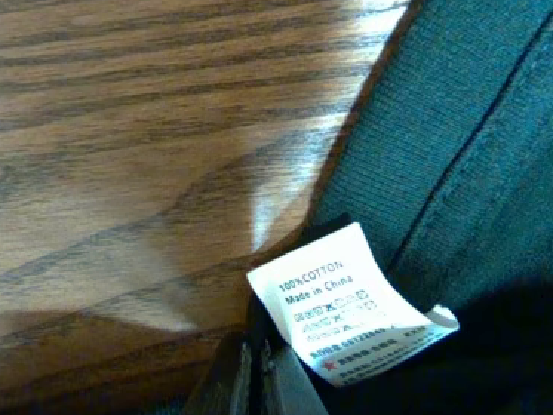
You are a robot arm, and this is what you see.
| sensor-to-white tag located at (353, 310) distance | 8.7 cm. |
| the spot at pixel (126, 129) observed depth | 7.7 cm. |
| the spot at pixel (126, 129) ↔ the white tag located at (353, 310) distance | 5.0 cm. |
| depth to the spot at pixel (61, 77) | 7.3 cm. |
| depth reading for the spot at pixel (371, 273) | 8.4 cm. |
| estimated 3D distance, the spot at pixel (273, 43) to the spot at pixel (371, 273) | 4.2 cm. |
